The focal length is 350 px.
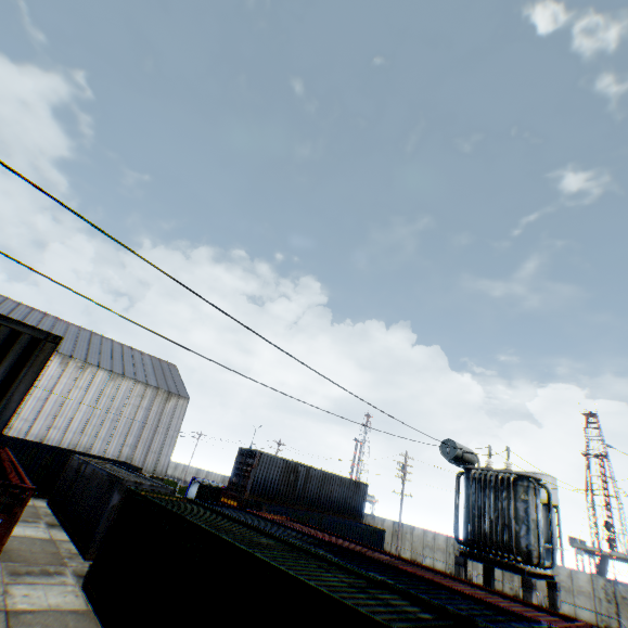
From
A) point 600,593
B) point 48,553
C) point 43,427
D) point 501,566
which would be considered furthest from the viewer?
point 43,427

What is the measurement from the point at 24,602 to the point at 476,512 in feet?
46.0

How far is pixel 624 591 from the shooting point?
2311 cm

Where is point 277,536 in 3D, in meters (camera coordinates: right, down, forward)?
(-1.01, 6.25, 10.09)

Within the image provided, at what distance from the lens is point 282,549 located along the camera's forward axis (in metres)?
9.02

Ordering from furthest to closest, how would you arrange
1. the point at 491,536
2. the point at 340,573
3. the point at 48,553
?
the point at 48,553 → the point at 491,536 → the point at 340,573

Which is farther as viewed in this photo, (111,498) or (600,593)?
(600,593)

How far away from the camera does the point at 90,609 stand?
35.0ft

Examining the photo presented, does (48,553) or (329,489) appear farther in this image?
(329,489)

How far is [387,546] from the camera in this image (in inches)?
1430

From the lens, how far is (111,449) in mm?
39268

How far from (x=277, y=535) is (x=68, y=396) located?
124 ft

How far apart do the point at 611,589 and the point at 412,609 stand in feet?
94.4

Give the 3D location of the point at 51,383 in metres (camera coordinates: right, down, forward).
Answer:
(-27.44, 7.19, 37.82)

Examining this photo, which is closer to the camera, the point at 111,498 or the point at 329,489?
the point at 111,498

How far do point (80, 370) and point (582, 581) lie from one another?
162 ft

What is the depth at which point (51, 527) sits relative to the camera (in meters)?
18.2

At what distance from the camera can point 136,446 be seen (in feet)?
135

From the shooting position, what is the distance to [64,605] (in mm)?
10507

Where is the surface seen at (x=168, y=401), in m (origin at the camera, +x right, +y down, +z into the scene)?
(-18.42, 11.11, 45.51)

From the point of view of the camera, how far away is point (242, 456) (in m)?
26.0

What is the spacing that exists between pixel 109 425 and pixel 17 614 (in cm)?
3439

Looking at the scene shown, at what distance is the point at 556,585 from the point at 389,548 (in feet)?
93.9
